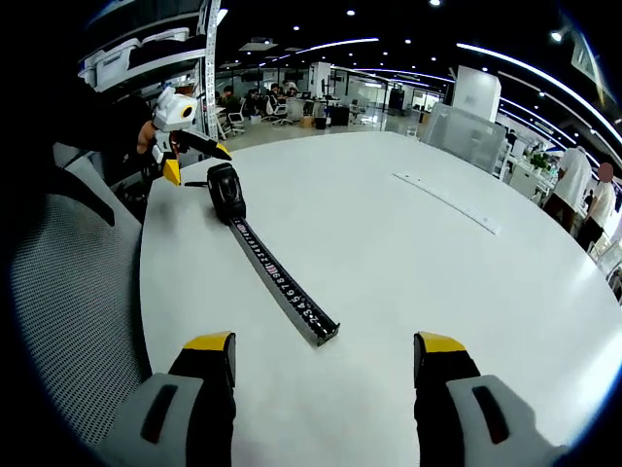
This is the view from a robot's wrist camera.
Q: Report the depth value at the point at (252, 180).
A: 43.7 centimeters
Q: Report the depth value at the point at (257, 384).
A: 14.2 centimeters
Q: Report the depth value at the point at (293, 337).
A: 18.2 centimeters
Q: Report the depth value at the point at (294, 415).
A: 12.3 centimeters
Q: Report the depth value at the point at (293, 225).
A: 31.4 centimeters
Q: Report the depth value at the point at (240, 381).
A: 14.1 centimeters
